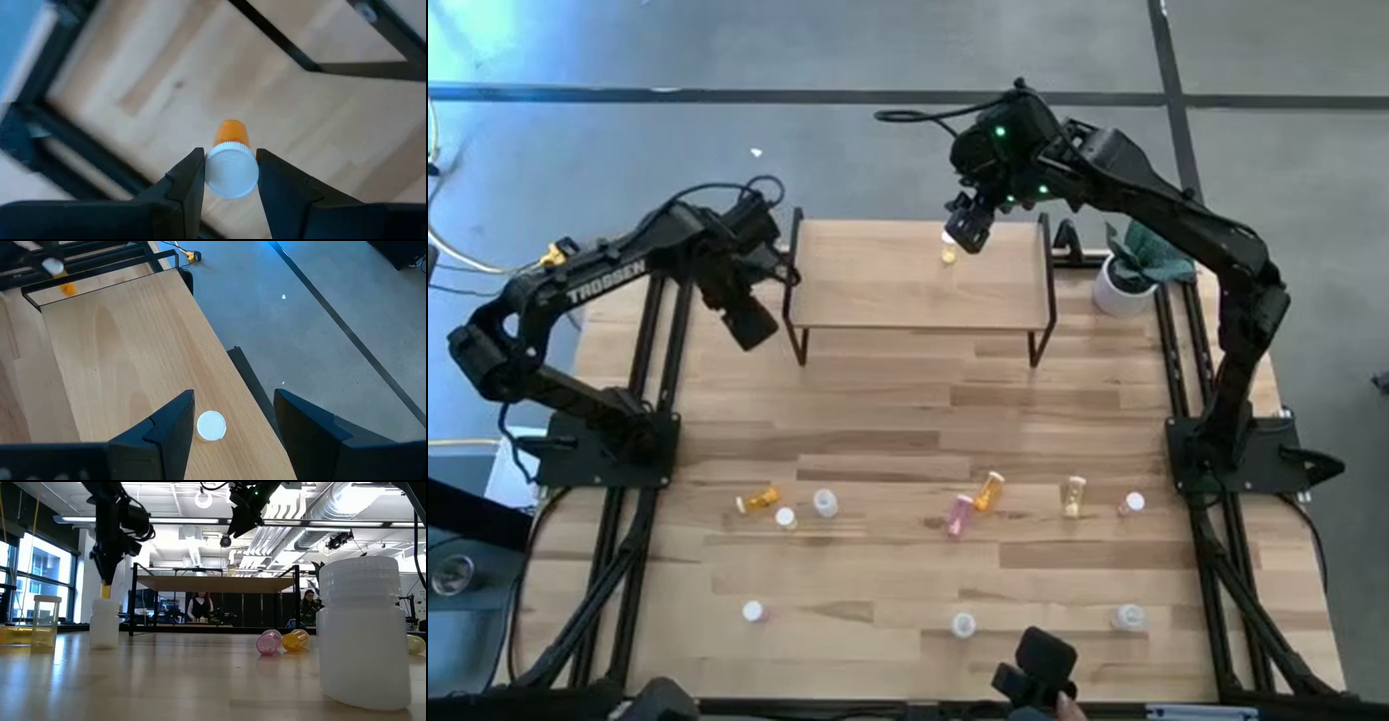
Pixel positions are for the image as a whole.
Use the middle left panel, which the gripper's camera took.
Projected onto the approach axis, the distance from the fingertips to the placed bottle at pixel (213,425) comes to 64 millimeters.
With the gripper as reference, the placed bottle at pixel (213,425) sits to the left.
